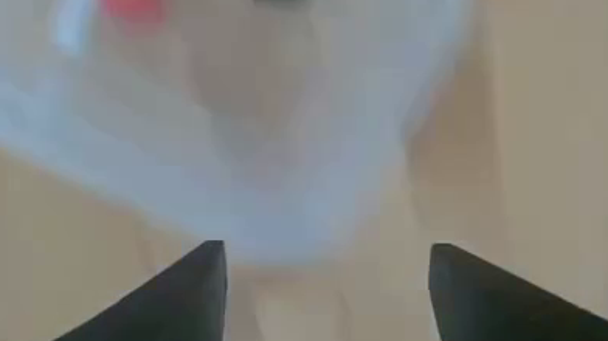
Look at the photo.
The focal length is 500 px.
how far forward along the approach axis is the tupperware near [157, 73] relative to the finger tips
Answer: approx. 15cm
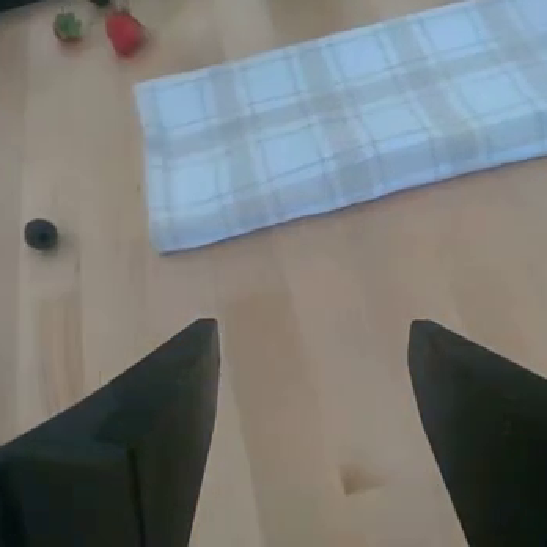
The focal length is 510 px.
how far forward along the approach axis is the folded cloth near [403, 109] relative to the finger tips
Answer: approx. 29cm
